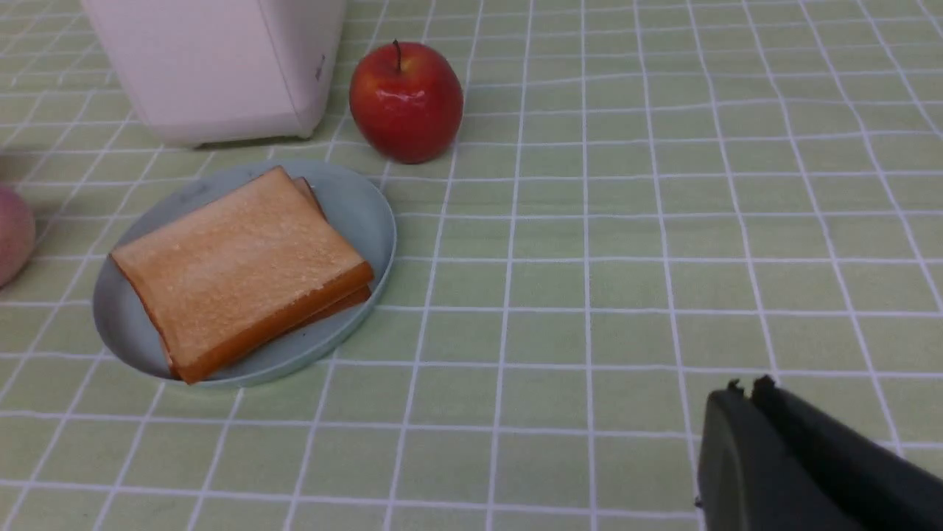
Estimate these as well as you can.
Test: the toasted bread at pixel x=250, y=264 width greater than 8.4 centimetres? Return a boolean. -> true
In this picture, how far from the camera is the toasted bread at pixel x=250, y=264? -> 38.9 centimetres
Looking at this photo, what's the depth of the plate? -> 45.2 centimetres
